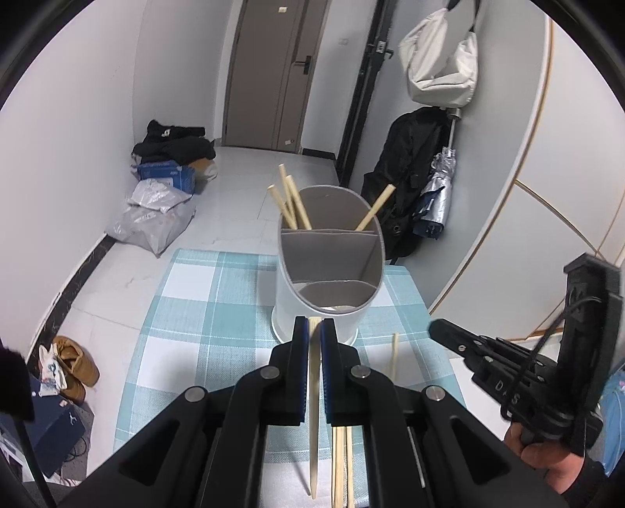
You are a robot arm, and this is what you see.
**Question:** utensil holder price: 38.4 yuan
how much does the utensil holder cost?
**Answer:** it costs 38.4 yuan.

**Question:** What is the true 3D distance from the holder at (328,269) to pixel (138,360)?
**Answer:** Best guess: 26.0cm.

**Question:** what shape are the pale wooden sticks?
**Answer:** they're long, thin and straight.

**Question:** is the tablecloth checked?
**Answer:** yes, it is

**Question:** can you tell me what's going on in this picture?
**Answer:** a black gripper is holding a pale stick over a checked cloth with a utensil holder on it, while someone's hand holds another black device at the right and a hallway with a door sits behind.

